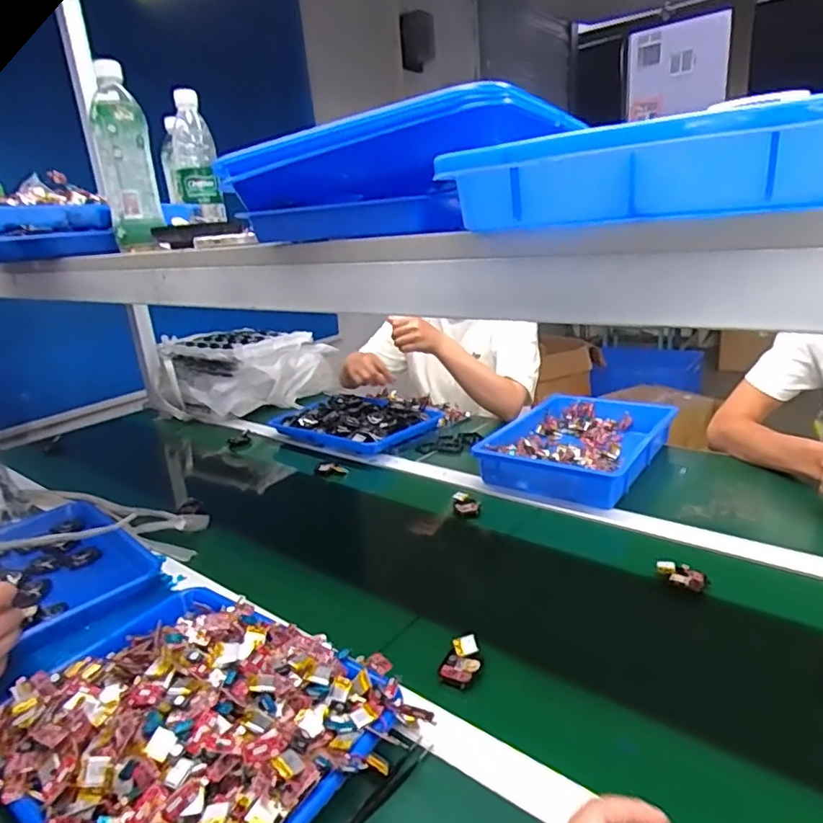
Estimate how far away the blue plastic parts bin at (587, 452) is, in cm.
103.3
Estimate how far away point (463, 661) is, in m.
0.568
